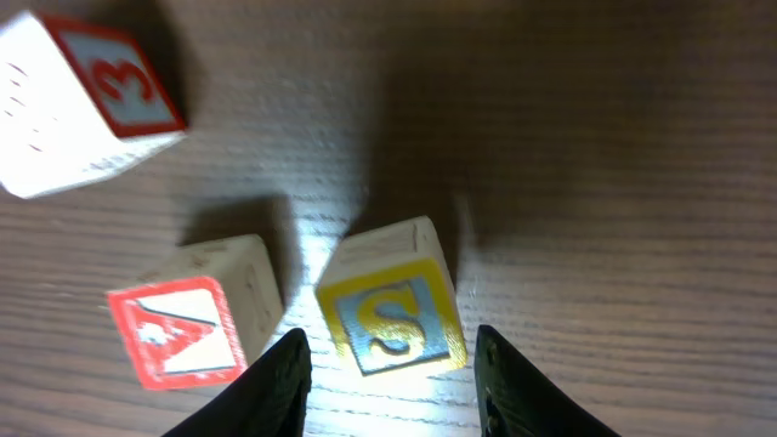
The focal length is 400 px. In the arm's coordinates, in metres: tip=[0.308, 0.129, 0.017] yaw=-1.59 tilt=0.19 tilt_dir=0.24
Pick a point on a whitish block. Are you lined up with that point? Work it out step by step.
Whitish block: at (384, 293)
Spot straight below the gripper: (384, 361)
Offset right in the image ≈ 0.000 m
Offset up in the image ≈ 0.018 m
Image right, in the arm's axes = (cos(yaw), sin(yaw)) = (cos(-1.59), sin(-1.59)) = (-0.019, -1.000)
Image up, in the arm's axes = (-sin(yaw), cos(yaw)) = (1.000, -0.019)
Move = offset right × image right + offset up × image up = 0.000 × (-0.019, -1.000) + 0.018 × (1.000, -0.019) = (0.018, 0.000) m
Target = tip + move = (0.308, 0.129) + (0.018, 0.000) = (0.326, 0.129) m
Length of the move = √(0.018² + 0.000²) = 0.018 m
Lined up (within 0.02 m)? 0.018 < 0.02, so yes
